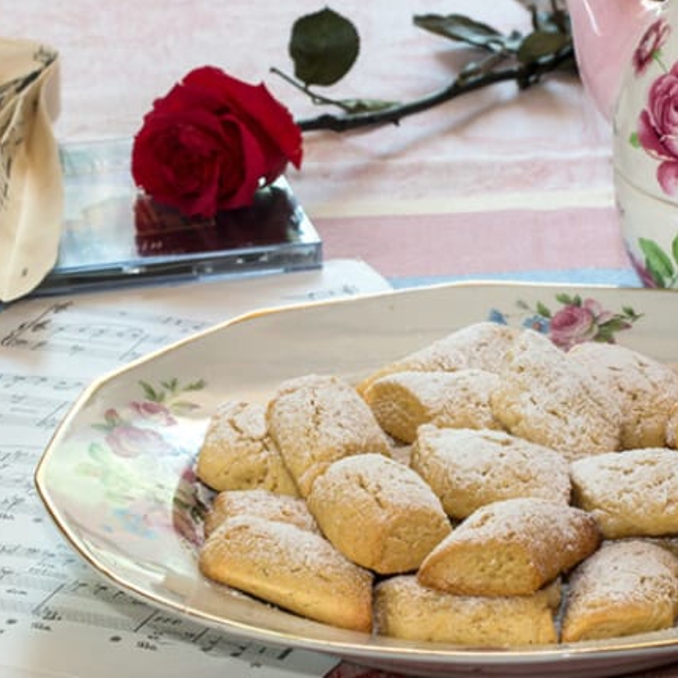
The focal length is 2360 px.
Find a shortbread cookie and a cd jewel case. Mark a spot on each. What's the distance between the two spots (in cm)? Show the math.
Shortbread cookie: pixel (464, 615), depth ≈ 72.2 cm
Cd jewel case: pixel (161, 232), depth ≈ 104.6 cm
Difference in the image plane ≈ 18.7 cm
Depth difference = 104.6 − 72.2 = 32.4 cm
Distance = √(difference in the image plane² + depth difference²) = √(18.7² + 32.4²) = 37.4 cm
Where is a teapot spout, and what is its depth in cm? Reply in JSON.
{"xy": [596, 11], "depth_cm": 93.5}
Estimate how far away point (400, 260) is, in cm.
104.0
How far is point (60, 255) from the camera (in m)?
1.023
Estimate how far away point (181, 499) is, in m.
0.802
